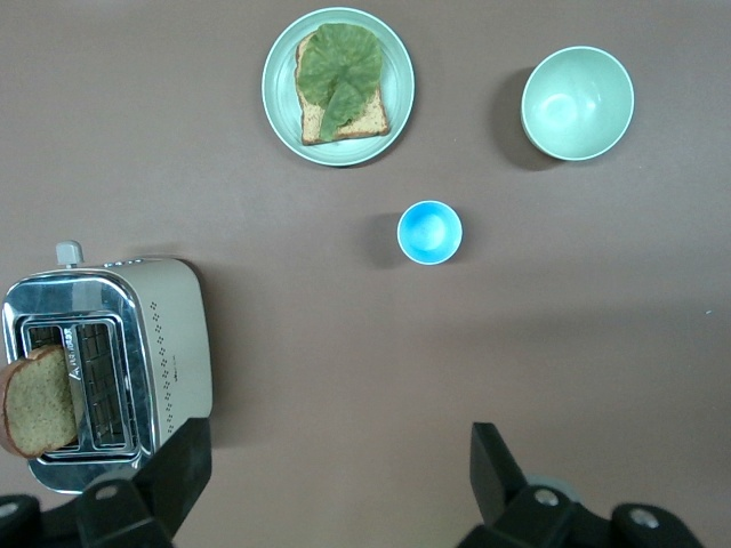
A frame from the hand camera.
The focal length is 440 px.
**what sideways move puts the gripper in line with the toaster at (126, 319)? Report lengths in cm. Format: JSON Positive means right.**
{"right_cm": -24.6}

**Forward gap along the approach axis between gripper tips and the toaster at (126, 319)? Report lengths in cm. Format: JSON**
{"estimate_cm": 29.9}

